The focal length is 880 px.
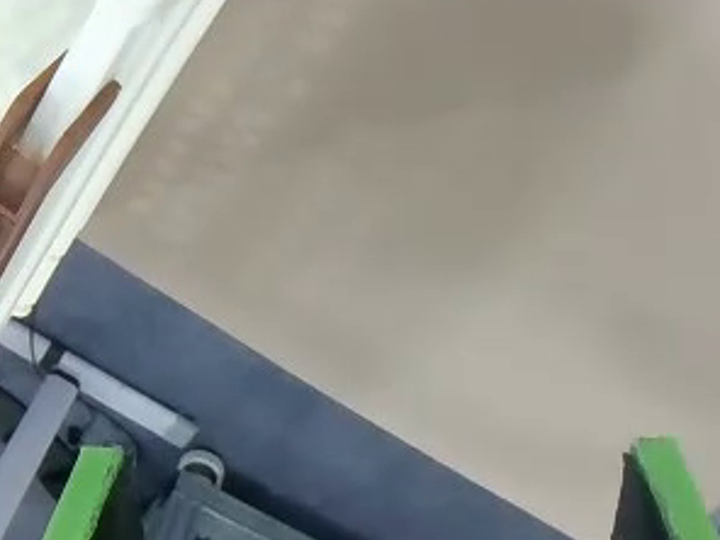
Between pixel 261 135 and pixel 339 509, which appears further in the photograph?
pixel 339 509

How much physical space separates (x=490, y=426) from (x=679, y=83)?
0.627 ft

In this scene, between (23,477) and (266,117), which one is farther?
(23,477)

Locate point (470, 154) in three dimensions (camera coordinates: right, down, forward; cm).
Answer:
(4.6, -4.7, 36.1)

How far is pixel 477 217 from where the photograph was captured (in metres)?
0.375

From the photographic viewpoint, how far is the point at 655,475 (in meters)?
0.122

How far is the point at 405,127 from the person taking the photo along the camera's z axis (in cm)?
35.7

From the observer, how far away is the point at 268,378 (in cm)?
155.0

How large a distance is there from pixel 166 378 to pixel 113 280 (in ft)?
0.690

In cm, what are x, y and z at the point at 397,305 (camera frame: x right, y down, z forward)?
(1.7, 1.6, 40.0)

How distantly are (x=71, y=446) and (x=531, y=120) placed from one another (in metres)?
1.517

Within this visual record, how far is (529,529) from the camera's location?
1.697 metres

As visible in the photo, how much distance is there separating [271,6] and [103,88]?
0.194 meters

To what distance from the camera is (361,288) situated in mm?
396

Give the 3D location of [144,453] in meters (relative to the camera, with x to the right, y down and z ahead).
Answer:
(-0.408, 0.355, 1.632)

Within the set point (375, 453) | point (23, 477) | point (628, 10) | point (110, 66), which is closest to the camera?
point (110, 66)

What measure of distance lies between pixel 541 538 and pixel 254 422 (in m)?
0.629

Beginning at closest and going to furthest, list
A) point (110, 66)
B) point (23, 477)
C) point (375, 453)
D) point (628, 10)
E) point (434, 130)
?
point (110, 66)
point (628, 10)
point (434, 130)
point (23, 477)
point (375, 453)

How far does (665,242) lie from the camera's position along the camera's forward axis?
37.6cm

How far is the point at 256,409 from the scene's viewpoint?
5.197 feet

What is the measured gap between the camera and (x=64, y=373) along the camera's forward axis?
1540 millimetres

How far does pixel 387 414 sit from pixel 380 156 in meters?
0.137

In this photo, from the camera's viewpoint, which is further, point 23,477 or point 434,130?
point 23,477
